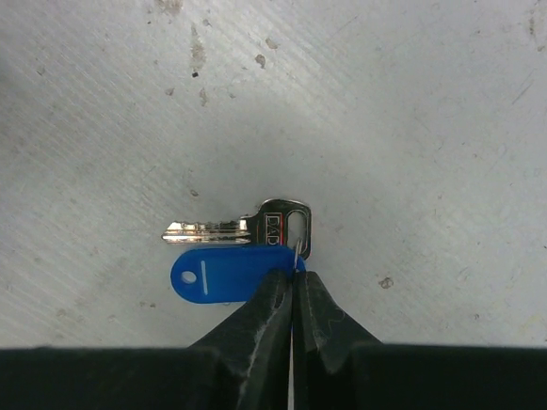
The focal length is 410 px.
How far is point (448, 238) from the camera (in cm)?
16.0
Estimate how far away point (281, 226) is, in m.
0.15
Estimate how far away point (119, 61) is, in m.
0.13
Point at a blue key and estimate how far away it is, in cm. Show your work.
Location: (217, 275)
Endpoints: (231, 247), (234, 301)
Apparent span = sqrt((234 - 231)^2 + (301 - 247)^2) = 54 px
Actual span: about 2.0 cm
Depth = focal length * actual span / apparent span = 410 * 2.0 / 54 = 15.2 cm
